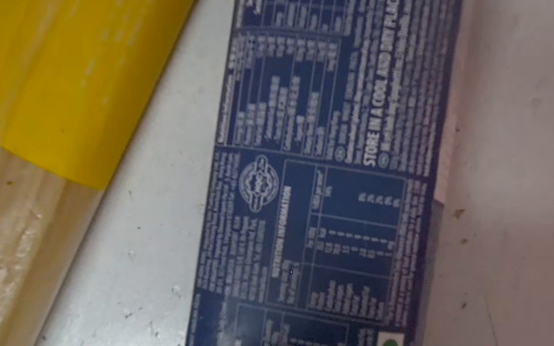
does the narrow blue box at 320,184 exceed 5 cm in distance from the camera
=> Yes
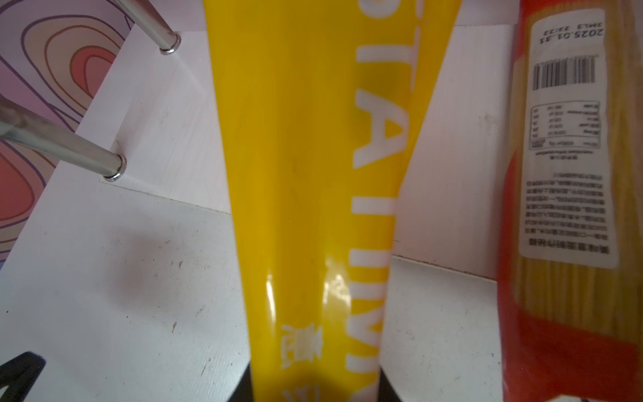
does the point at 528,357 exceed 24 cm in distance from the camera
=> No
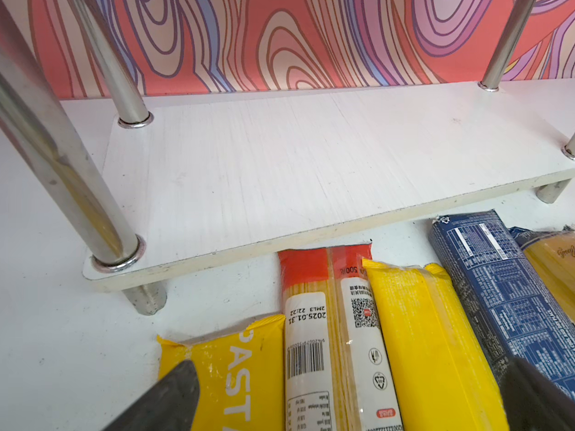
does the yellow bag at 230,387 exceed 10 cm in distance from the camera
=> Yes
